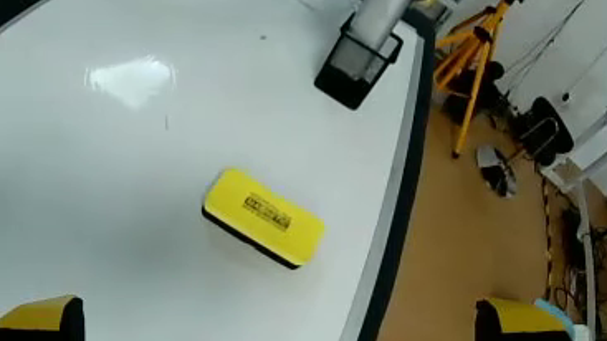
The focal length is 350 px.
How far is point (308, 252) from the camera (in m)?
0.302
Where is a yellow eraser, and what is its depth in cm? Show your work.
Pixel: (240, 204)
Endpoints: (213, 188), (315, 249)
Size in pixels = √((315 − 213)² + (249 − 188)²) = 119 px
Actual size ≈ 10.8 cm
Distance from the camera = focal length × actual size ÷ size in pixels = 350 × 10.8 ÷ 119 = 31.8 cm
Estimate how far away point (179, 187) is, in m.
0.329
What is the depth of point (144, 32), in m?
0.436
